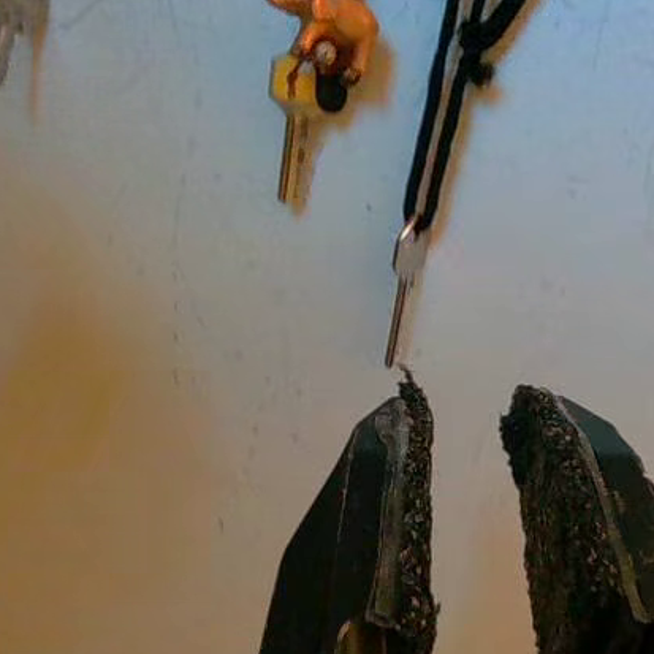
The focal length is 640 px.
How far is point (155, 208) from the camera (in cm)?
22.3
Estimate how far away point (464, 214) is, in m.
0.185
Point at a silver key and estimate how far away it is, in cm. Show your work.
Position in the image: (410, 246)
Edge pixels: (387, 366), (414, 231)
Apparent span = √((414 - 387)² + (366 - 231)²) = 138 px
True span ≈ 4.4 cm
Distance from the camera = focal length · true span / apparent span = 640 · 4.4 / 138 = 20.4 cm
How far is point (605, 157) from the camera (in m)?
0.170
